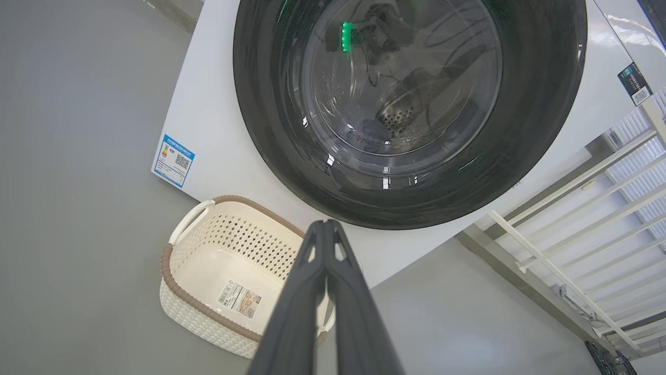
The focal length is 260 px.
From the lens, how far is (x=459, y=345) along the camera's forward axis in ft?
2.596

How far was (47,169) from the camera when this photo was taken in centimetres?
41.5

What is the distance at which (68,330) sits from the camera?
0.310 metres

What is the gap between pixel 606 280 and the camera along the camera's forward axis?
4.026ft

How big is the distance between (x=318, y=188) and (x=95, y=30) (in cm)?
79.5

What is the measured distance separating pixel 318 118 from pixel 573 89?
1.138 feet

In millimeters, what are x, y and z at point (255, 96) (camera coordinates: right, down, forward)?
(-112, -126, 374)

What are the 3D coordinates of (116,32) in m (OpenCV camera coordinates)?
(-0.625, -0.435, 0.706)

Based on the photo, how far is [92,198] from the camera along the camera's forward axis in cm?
43.5

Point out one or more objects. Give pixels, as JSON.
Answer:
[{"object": "white railing", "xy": [550, 264]}]

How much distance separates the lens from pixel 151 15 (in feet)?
2.844

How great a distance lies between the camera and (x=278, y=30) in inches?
12.99

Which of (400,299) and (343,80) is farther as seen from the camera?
(400,299)

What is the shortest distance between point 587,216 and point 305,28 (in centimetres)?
154.8

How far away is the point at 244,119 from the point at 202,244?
263 millimetres

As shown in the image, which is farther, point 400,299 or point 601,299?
point 601,299

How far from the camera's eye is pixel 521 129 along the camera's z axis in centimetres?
34.6
